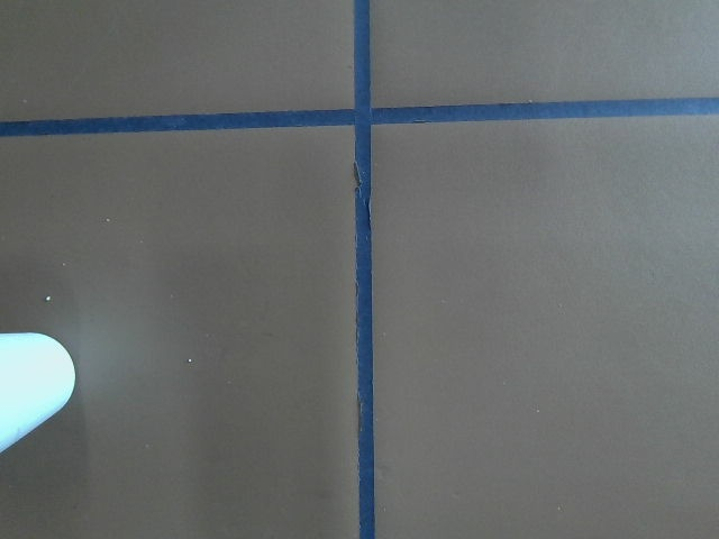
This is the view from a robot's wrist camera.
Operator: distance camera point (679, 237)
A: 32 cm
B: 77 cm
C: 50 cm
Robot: A: 32 cm
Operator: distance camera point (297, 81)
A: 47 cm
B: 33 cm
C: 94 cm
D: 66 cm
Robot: B: 33 cm
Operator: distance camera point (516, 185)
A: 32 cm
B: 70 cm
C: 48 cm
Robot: A: 32 cm
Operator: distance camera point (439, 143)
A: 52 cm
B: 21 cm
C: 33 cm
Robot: C: 33 cm
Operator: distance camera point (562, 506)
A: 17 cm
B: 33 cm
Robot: B: 33 cm
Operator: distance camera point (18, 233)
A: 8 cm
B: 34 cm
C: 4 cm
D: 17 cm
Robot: B: 34 cm
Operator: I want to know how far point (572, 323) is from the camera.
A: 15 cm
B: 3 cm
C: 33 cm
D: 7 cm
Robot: C: 33 cm
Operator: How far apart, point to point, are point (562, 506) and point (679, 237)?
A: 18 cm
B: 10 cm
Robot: A: 18 cm
